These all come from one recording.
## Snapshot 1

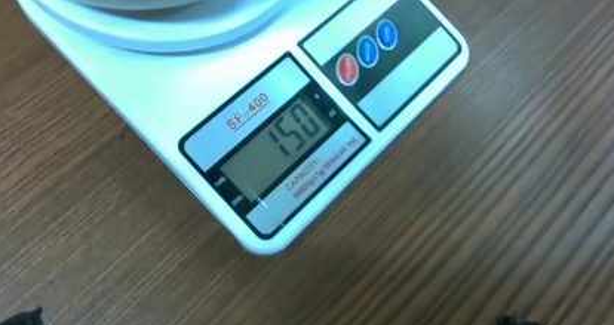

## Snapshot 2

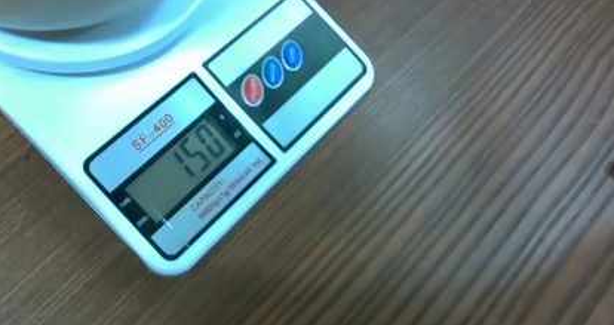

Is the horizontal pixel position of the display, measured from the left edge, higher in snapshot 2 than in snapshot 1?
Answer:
No.
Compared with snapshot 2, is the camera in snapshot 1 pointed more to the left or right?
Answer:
Left.
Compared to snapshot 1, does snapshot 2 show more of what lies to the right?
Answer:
Yes.
